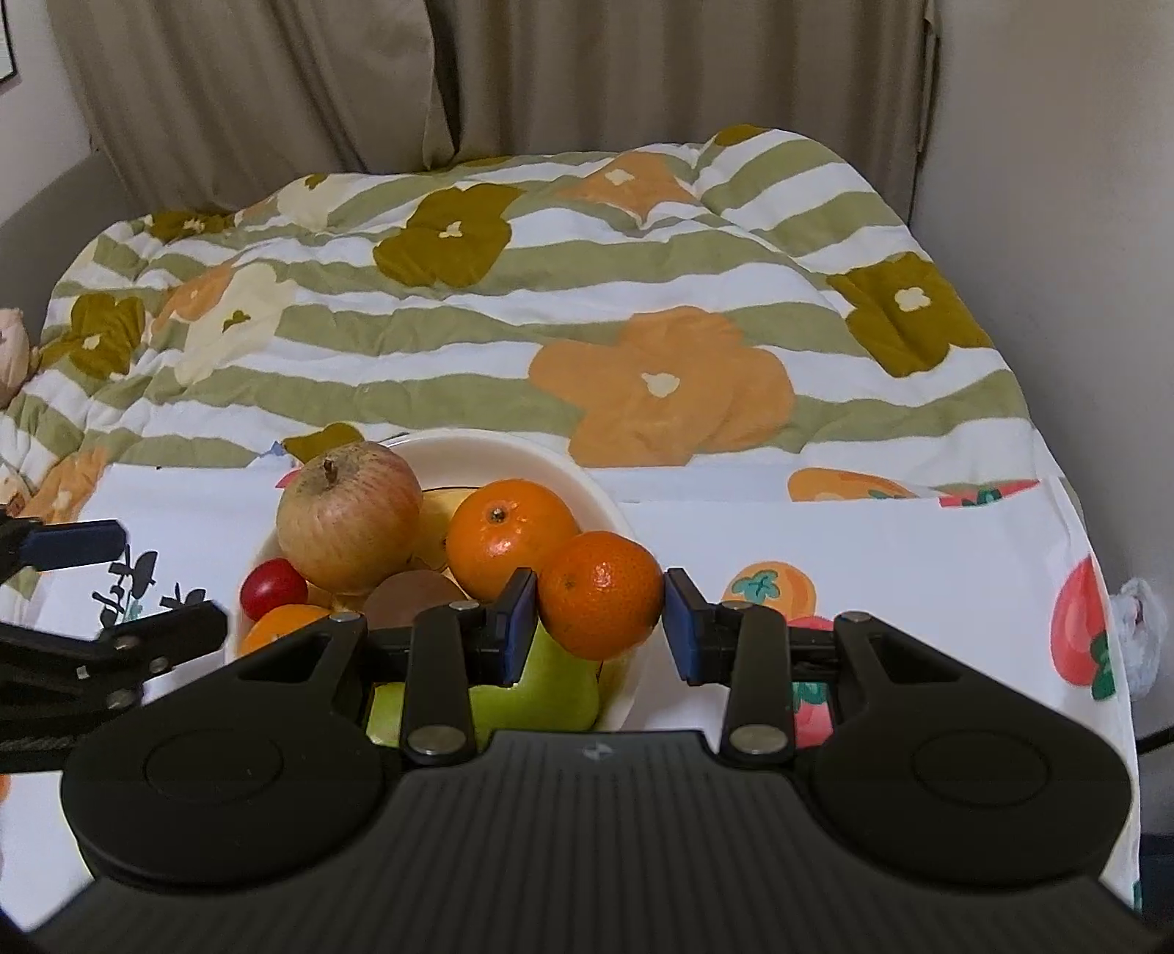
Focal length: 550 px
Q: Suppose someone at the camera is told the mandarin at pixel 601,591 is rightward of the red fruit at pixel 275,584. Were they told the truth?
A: yes
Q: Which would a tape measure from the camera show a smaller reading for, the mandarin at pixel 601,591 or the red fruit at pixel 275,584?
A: the mandarin
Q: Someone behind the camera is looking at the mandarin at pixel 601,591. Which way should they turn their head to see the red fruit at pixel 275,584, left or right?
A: left
